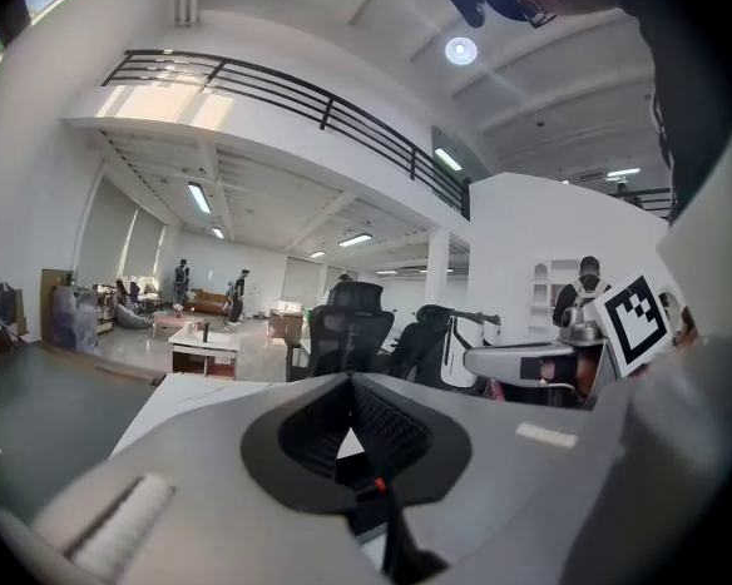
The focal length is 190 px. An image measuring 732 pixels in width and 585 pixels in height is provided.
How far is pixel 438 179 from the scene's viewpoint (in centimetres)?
332.7

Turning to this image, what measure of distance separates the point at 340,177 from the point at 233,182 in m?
2.055

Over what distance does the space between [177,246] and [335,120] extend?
222.30 inches

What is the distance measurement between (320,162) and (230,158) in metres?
1.427

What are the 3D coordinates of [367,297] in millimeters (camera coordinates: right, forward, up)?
(10, 1058, -28)

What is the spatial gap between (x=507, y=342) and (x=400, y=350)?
2.414 meters

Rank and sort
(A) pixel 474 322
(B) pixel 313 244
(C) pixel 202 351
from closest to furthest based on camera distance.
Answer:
(C) pixel 202 351 → (A) pixel 474 322 → (B) pixel 313 244

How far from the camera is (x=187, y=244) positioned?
415.4 cm

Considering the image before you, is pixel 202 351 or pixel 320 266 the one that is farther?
pixel 320 266

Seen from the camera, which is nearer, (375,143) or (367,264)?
(375,143)

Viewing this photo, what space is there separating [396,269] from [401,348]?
482.4 centimetres

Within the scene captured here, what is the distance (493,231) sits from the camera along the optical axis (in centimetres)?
309.0

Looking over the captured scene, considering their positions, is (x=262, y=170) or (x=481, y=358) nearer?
(x=481, y=358)

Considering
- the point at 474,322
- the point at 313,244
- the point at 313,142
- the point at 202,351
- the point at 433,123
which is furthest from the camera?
the point at 313,244

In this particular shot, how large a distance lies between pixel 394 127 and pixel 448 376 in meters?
3.911

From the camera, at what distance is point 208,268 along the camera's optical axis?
462.5 cm

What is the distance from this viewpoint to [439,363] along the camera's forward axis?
2.216 meters

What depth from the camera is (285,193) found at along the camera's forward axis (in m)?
2.832

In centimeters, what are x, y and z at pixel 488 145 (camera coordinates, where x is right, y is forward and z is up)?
(289.5, 325.3, 330.9)

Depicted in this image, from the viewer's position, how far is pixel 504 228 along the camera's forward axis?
2918 millimetres

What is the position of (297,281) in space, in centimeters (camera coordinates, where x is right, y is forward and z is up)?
(-209.2, 552.3, 33.8)

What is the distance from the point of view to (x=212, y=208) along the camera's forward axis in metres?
3.408

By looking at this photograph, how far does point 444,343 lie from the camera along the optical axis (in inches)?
88.24
